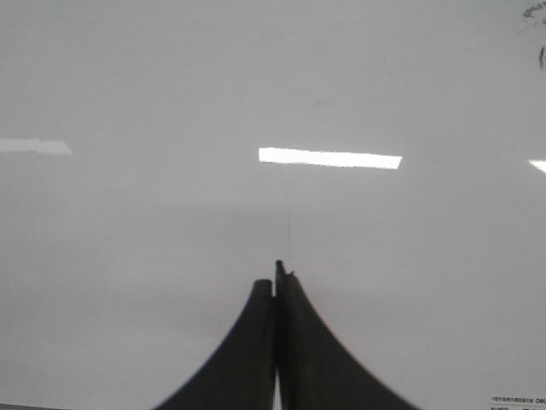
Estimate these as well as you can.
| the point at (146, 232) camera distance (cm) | 32.1 |
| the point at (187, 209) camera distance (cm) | 31.8 |
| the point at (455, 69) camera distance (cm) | 30.6 |
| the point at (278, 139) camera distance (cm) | 31.4 |
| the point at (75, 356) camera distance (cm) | 32.8 |
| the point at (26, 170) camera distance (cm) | 32.7 |
